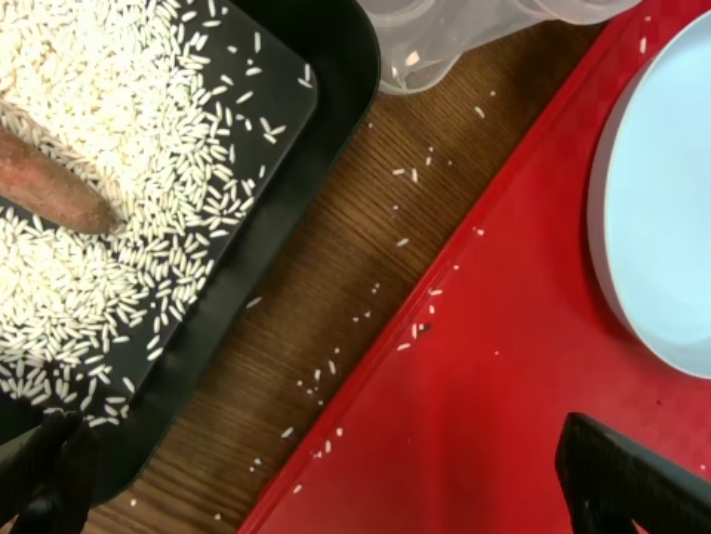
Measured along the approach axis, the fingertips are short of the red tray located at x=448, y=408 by 10 centimeters.
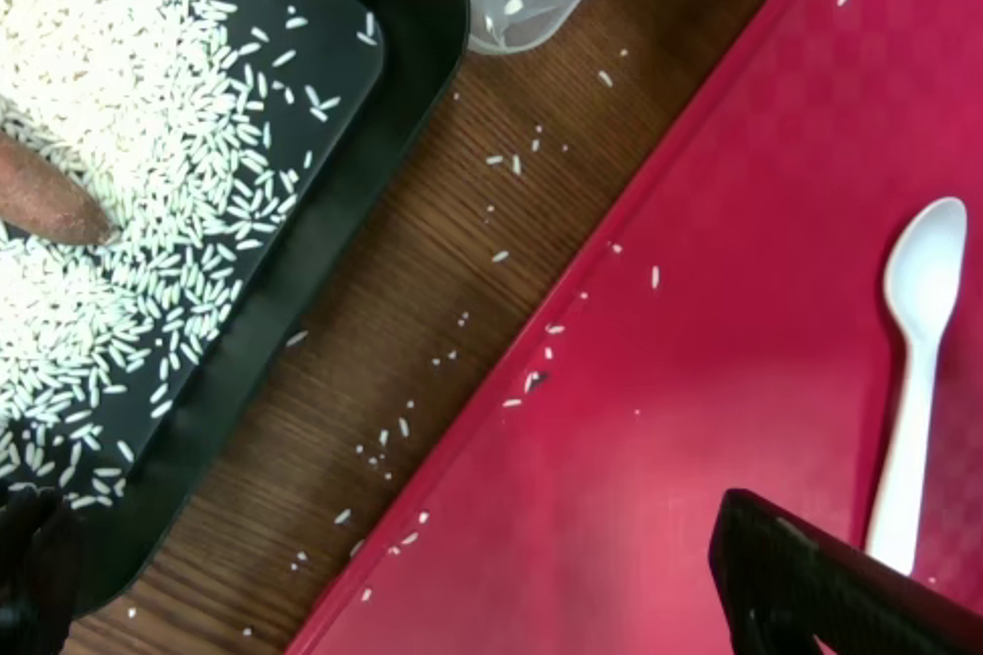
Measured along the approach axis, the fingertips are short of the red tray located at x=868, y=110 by 18 centimeters.
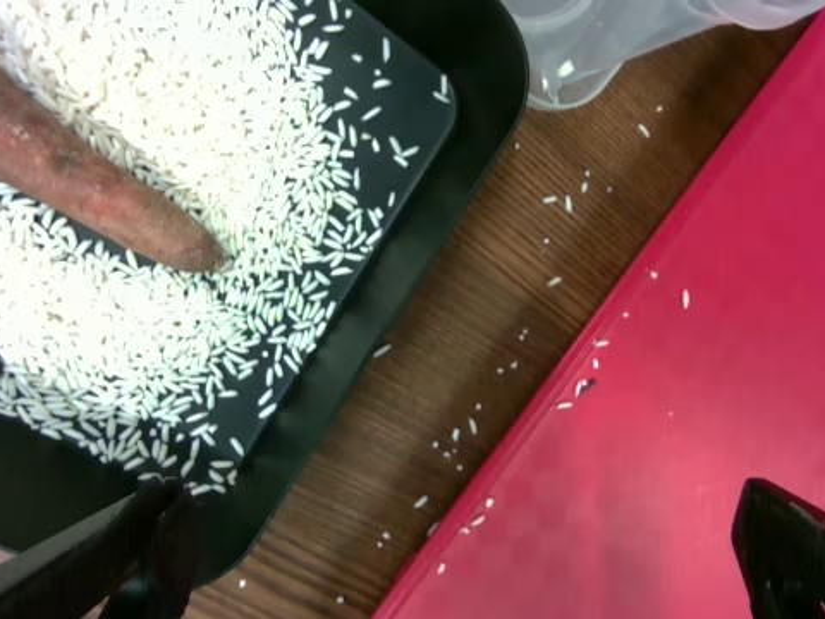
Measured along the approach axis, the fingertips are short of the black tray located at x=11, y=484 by 5 centimeters.
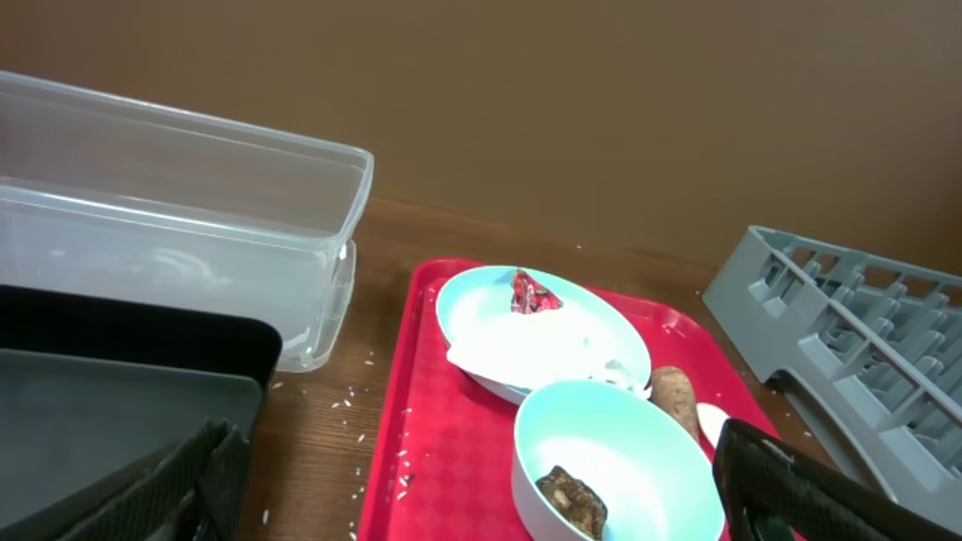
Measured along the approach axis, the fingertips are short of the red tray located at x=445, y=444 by 16 centimeters.
